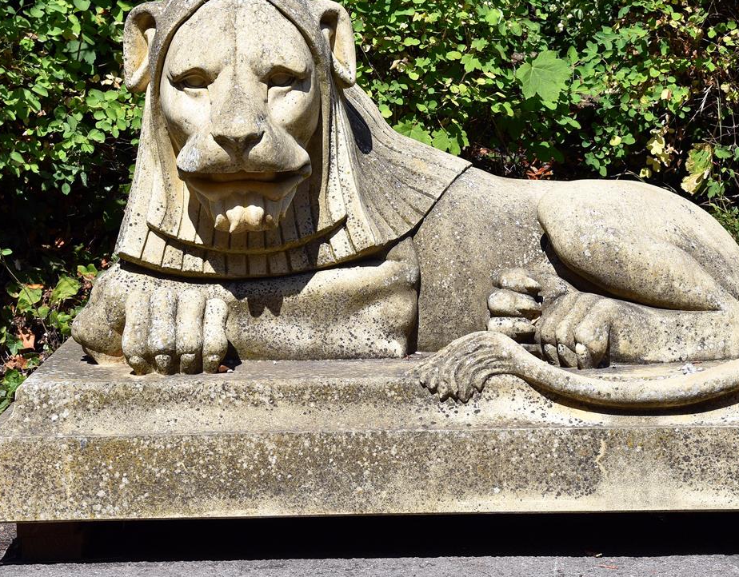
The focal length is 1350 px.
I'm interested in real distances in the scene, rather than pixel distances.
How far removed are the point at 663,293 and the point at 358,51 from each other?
1913mm

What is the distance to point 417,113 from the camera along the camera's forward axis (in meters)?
5.53

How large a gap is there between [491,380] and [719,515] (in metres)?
1.00

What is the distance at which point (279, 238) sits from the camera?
3.94m

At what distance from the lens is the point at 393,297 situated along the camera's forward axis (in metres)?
4.08

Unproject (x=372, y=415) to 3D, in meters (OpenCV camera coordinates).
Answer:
(0.01, 0.36, 3.83)

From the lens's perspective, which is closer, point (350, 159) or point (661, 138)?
point (350, 159)

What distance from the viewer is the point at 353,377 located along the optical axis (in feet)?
12.6

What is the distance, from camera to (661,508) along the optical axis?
150 inches

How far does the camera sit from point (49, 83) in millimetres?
5199

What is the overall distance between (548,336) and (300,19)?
1.20 meters

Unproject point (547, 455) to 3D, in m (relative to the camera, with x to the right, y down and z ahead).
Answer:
(0.50, 0.47, 3.81)

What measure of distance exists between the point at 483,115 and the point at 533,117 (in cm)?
21

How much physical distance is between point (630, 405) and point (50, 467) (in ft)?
5.36

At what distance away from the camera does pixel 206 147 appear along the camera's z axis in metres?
3.61

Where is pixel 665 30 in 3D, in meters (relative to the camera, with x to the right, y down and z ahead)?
(1.25, -1.09, 5.63)

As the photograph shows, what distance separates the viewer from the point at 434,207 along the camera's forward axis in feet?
13.8

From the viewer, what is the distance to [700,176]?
18.6 feet

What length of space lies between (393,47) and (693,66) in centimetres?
128

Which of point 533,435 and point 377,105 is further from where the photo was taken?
point 377,105

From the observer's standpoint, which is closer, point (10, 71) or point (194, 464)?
point (194, 464)
